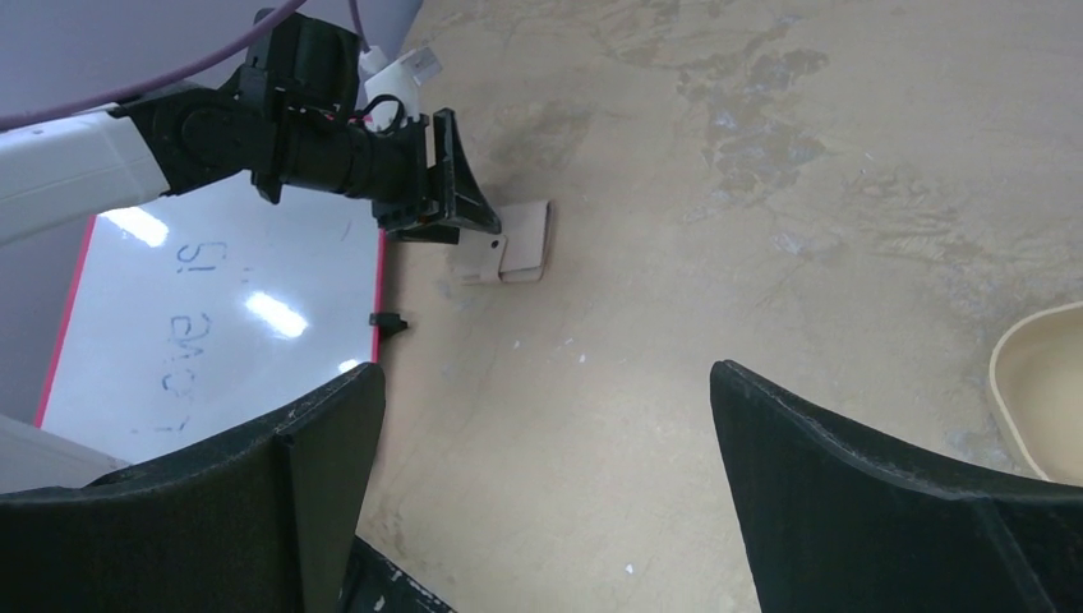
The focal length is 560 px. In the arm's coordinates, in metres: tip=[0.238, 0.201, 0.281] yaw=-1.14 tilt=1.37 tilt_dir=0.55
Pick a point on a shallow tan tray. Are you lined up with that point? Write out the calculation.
Shallow tan tray: pixel (1036, 364)
Where the gripper would land if lowered straight down: (769, 490)
Error right in the image ≈ 0.154 m
Error up in the image ≈ 0.056 m
Image right, in the arm's axes = (cos(yaw), sin(yaw)) = (cos(-1.14), sin(-1.14)) = (0.418, -0.909)
Image up, in the arm's axes = (-sin(yaw), cos(yaw)) = (0.909, 0.418)
Move = error right × image right + error up × image up = 0.154 × (0.418, -0.909) + 0.056 × (0.909, 0.418) = (0.115, -0.117) m
Target = tip + move = (0.238, 0.201) + (0.115, -0.117) = (0.353, 0.084) m
Distance to move = √(0.115² + (-0.117)²) = 0.164 m
Lined up (within 0.02 m)? 0.164 ≥ 0.02, so no
